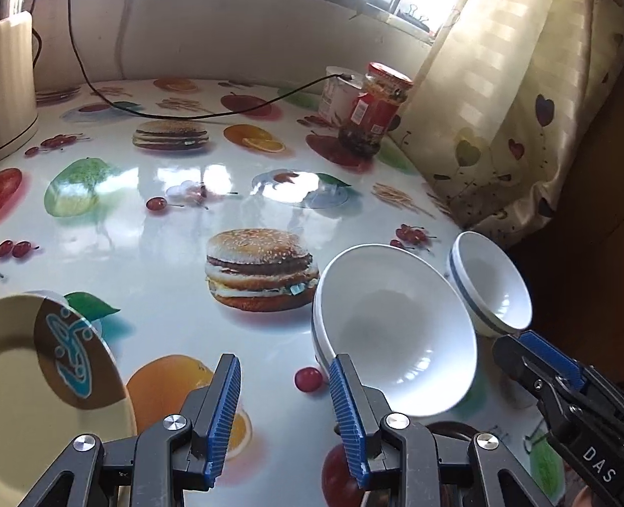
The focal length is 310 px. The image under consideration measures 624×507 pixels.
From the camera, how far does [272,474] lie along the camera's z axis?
0.485ft

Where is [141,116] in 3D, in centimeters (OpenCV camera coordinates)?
(-21.7, -18.7, 33.3)

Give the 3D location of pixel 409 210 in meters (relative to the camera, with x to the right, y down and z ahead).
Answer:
(0.126, -0.057, 0.384)

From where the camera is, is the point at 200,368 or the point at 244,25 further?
the point at 244,25

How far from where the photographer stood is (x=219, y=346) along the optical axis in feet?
0.622

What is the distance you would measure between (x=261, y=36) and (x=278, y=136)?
0.232 meters

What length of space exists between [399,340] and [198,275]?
0.489ft

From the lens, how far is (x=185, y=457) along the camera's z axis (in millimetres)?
58

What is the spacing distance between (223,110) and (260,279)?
29.4 cm

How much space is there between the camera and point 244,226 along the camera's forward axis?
266 millimetres

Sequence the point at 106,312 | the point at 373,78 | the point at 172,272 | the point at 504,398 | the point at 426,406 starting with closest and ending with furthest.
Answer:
1. the point at 426,406
2. the point at 106,312
3. the point at 172,272
4. the point at 504,398
5. the point at 373,78

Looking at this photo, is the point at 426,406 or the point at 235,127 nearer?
the point at 426,406

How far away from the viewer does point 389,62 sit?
0.544 m

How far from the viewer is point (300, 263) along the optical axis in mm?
261

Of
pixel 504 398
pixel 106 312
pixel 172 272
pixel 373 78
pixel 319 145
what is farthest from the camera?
pixel 319 145

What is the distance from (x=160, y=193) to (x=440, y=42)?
1.793 ft

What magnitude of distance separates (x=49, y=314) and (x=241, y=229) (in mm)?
171

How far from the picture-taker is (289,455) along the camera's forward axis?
0.160 meters

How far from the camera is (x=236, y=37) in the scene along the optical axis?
427mm

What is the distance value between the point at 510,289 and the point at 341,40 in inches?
19.91

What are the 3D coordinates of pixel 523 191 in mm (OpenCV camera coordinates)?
(465, -148, 552)

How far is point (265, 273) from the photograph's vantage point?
24.1 centimetres

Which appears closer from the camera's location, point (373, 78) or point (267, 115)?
point (373, 78)
